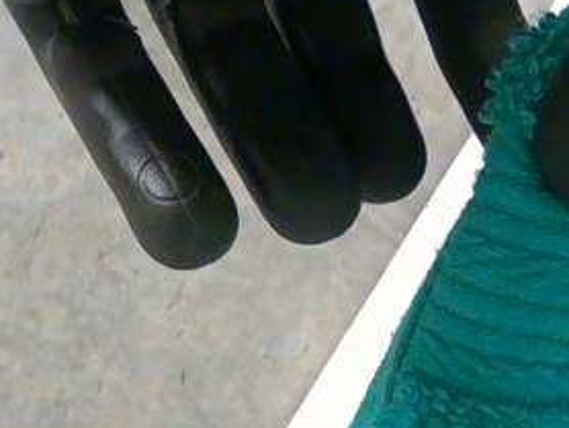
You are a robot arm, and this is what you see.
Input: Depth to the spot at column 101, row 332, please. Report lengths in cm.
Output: approx. 67.6 cm
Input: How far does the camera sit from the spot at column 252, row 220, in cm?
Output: approx. 70.8 cm
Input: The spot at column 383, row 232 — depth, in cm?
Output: approx. 73.3 cm
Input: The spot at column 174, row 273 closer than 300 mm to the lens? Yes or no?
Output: no
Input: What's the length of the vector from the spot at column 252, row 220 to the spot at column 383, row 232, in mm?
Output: approx. 121 mm
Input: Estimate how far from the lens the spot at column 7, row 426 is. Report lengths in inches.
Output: approx. 25.9 in
